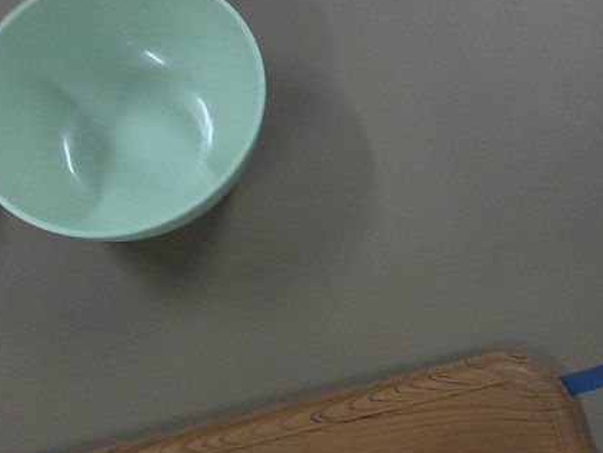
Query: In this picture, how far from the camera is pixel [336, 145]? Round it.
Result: ~35 cm
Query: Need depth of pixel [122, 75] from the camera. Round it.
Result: ~36 cm
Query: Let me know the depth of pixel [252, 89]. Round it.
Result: ~31 cm
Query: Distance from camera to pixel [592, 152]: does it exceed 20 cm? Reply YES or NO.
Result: YES
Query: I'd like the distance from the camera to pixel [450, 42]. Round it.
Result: ~37 cm
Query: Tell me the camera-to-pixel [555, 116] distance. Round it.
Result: ~35 cm
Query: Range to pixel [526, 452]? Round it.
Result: ~29 cm
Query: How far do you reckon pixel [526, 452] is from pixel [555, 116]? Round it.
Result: ~17 cm
